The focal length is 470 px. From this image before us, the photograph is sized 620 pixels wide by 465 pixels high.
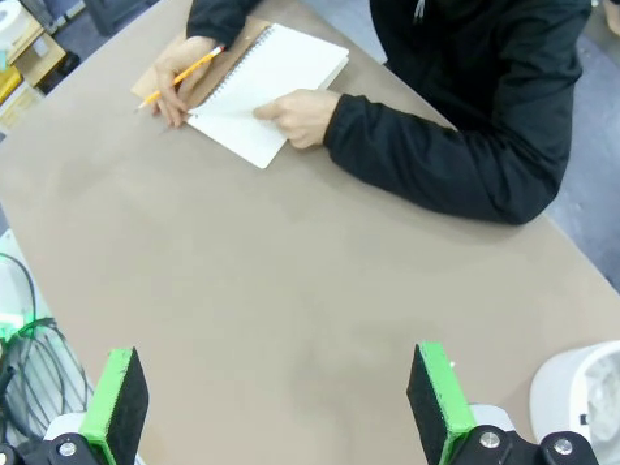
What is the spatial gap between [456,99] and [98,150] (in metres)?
0.562

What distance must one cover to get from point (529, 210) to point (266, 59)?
42.9cm

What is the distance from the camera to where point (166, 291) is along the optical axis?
1.959 feet

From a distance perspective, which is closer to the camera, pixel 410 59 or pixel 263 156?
pixel 263 156

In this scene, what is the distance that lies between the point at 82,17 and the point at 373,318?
89.51 inches

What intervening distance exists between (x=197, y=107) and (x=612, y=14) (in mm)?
1835

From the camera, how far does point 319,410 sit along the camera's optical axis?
1.726 ft

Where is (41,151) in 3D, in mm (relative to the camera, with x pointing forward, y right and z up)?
(701, -451, 138)

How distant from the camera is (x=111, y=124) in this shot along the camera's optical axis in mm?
690

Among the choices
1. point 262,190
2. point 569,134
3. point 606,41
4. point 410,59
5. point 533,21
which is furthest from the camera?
point 606,41

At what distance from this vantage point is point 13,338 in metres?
0.735

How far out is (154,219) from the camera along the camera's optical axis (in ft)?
2.065

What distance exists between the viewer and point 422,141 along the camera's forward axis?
0.530 meters

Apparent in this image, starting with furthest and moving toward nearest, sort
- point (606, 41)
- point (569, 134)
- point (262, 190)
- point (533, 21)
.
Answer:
point (606, 41) > point (262, 190) > point (569, 134) > point (533, 21)

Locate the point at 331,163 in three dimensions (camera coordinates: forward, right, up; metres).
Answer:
(0.614, 0.028, 0.090)

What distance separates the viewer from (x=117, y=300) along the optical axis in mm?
603

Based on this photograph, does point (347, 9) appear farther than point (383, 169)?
Yes

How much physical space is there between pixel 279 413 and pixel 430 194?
1.025ft

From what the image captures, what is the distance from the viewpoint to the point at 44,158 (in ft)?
2.280

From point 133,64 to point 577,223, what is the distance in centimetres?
140.4

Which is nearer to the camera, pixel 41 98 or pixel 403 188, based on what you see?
pixel 403 188

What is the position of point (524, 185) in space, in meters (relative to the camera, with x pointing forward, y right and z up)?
(0.504, 0.245, 0.055)

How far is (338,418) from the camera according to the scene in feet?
1.708
